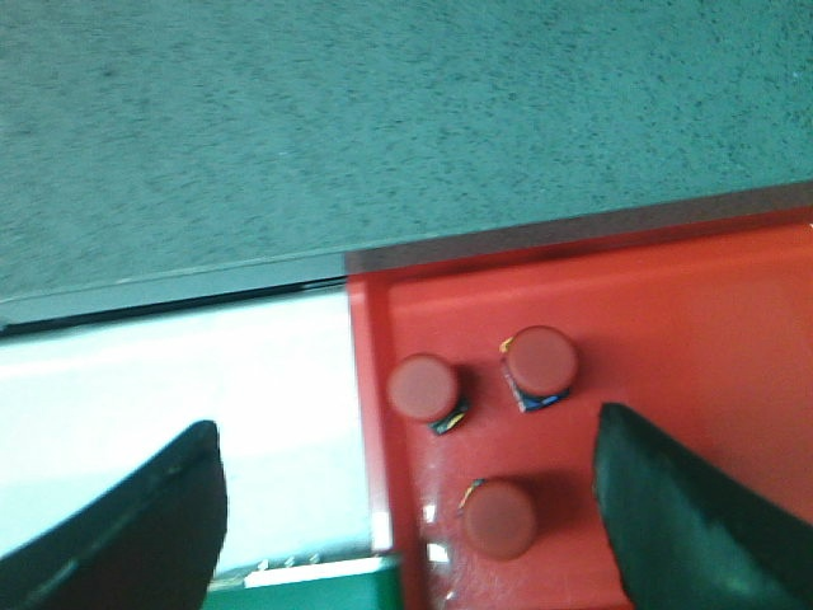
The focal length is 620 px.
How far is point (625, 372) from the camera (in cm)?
38.9
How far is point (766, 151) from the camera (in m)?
0.325
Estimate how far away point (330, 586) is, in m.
0.311
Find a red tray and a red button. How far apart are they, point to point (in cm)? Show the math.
Red tray: at (690, 329), depth ≈ 39.3 cm
Red button: at (424, 384), depth ≈ 32.7 cm
Offset across the image ≈ 17.0 cm
Depth offset = 39.3 − 32.7 = 6.6 cm
Total distance = √(offset across the image² + depth offset²) = √(17.0² + 6.6²) = 18.2 cm
